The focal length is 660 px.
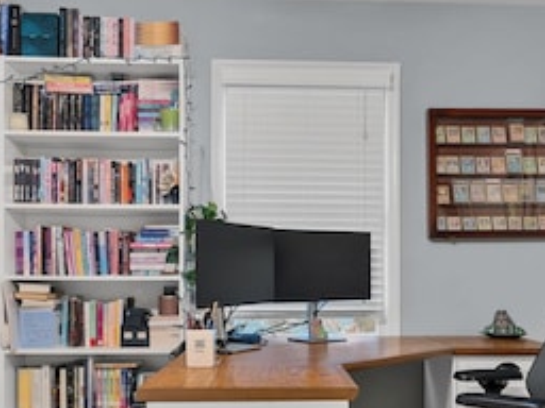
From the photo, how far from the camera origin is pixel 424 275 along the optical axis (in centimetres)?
344

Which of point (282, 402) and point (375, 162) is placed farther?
point (375, 162)

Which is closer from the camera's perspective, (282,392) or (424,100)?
(282,392)

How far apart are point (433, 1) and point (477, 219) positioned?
1177 mm

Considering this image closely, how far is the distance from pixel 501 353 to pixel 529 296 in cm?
81

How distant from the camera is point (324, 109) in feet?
11.5

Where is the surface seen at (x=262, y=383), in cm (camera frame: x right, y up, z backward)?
(-2, -49, -175)

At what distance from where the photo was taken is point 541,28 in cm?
358

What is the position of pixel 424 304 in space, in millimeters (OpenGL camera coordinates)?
(806, -540, -3421)

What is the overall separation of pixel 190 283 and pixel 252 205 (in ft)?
1.76

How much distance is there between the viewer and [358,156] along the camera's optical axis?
3.50 m

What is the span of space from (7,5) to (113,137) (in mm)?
801

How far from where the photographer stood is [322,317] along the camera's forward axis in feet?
11.2

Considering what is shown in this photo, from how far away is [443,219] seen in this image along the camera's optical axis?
344 cm

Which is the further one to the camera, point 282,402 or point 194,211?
point 194,211

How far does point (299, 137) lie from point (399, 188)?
0.59 meters

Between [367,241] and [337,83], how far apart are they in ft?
2.86

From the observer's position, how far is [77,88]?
10.5ft

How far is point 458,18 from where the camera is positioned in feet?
11.7

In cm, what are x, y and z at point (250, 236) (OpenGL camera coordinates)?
(-9, -14, -274)

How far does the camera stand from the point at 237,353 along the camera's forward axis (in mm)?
2456
